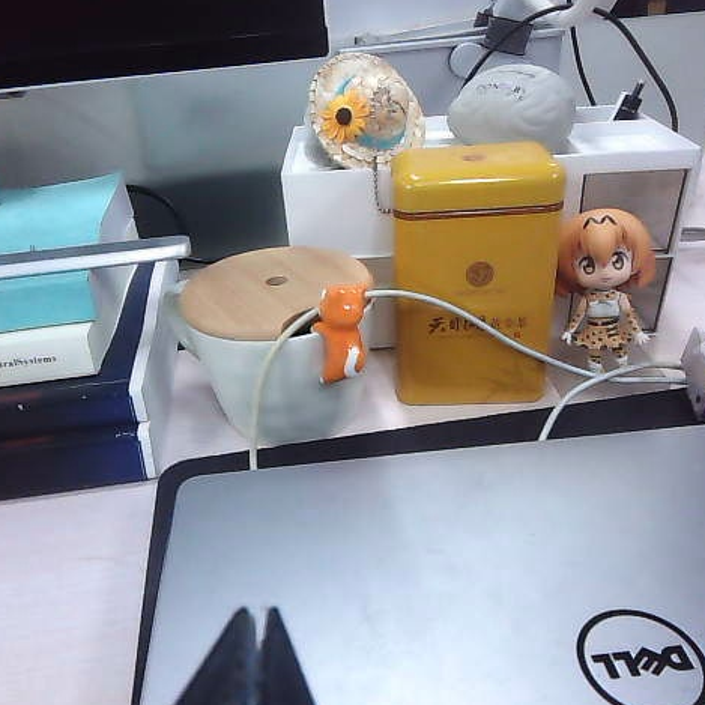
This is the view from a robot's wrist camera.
Question: From the wrist camera, does the closed Dell laptop located at (484, 580) show up left or right of the gripper?
Answer: Right

Question: Determine the axial distance between the fingertips and the lidded cup located at (298, 393). I need it in cm. Roughly is fine. Don't use digits.
Answer: Twenty-two centimetres

Question: If the hand keeps moving straight where it points, how far until the fingertips are level with the closed Dell laptop located at (484, 580) (cm)? Roughly is fine. Don't use digits.
Answer: Eleven centimetres

